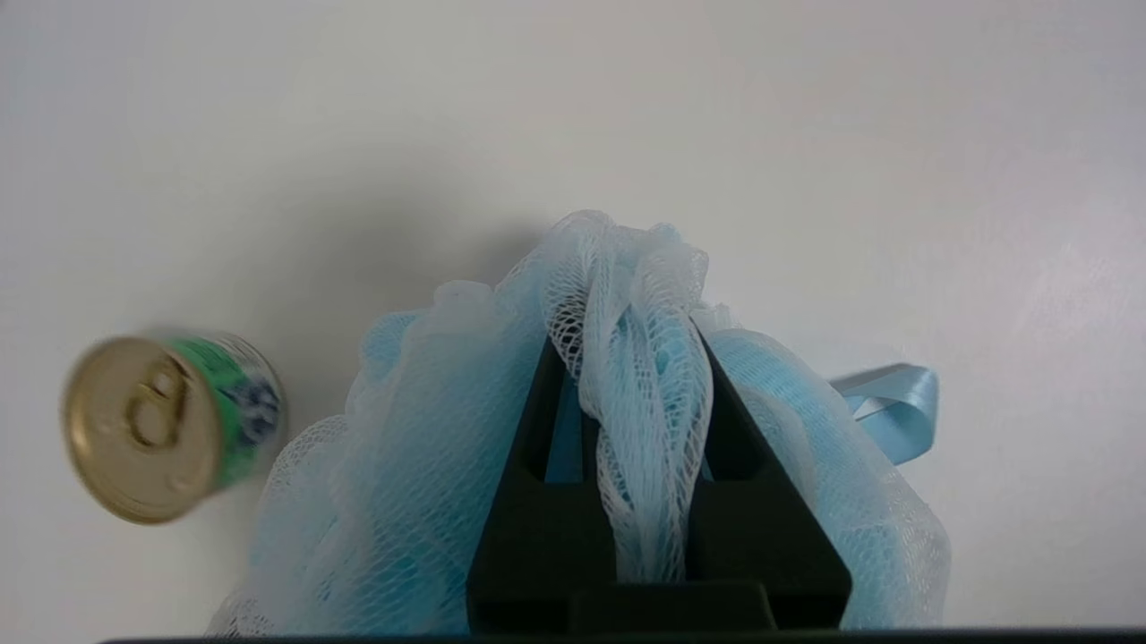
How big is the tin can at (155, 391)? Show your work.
Physical size ≈ 6.4 cm
Endpoints: (121, 336), (218, 491)
Size in pixels = sqrt((218 - 121)^2 + (491 - 336)^2) = 183 px
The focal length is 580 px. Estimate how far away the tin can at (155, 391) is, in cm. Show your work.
Distance = focal length * physical size / size in pixels = 580 * 6.4 / 183 = 20.3 cm
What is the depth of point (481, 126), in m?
0.20
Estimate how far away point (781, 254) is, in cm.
17.9
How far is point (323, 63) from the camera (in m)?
0.21
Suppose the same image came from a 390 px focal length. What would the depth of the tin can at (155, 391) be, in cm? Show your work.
Distance = focal length * physical size / size in pixels = 390 * 6.4 / 183 = 13.6 cm
